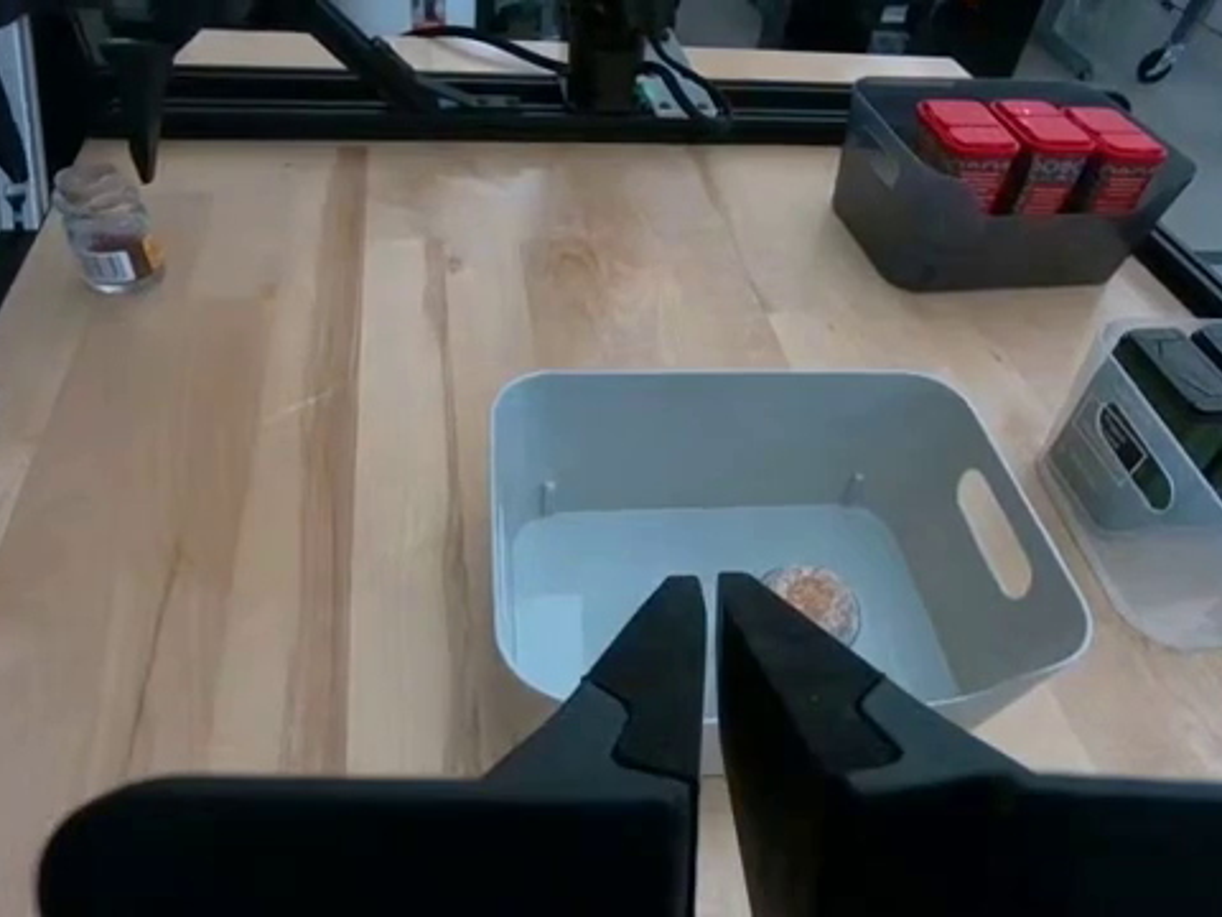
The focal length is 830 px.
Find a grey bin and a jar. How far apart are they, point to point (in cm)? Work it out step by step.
Grey bin: at (668, 472), depth ~ 37.4 cm
Jar: at (98, 194), depth ~ 41.0 cm
Gap across the image ~ 31.7 cm
Depth gap = 41.0 - 37.4 = 3.6 cm
Straight-line distance = sqrt(gap across the image**2 + depth gap**2) = sqrt(31.7**2 + 3.6**2) = 31.9 cm
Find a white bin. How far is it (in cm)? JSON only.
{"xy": [1213, 587], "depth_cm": 33.3}
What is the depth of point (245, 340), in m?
0.432
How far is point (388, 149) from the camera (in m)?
0.584
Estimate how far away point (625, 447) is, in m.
0.360
